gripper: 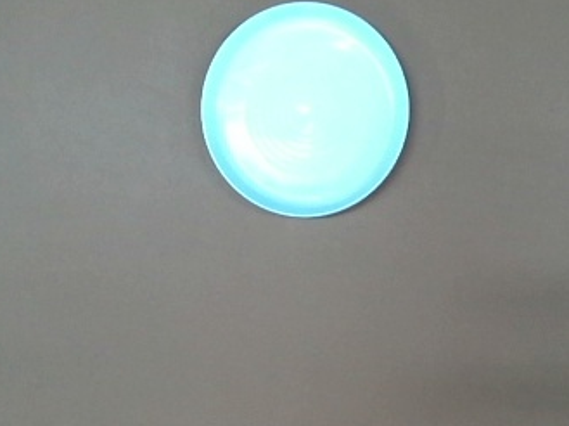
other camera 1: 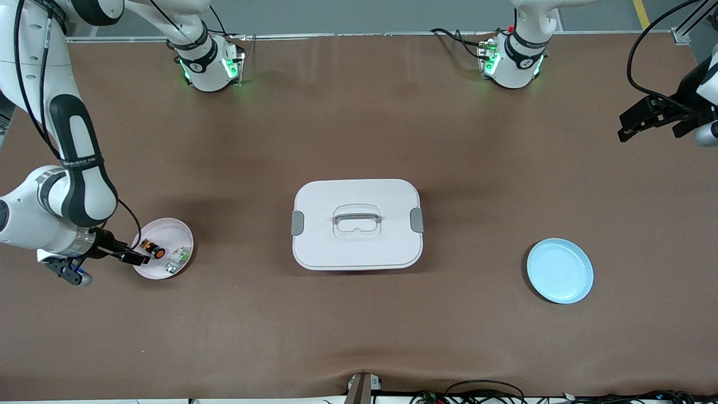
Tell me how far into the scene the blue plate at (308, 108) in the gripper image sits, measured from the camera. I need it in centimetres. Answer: It's 60 cm away.
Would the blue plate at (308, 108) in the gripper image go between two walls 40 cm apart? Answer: Yes.
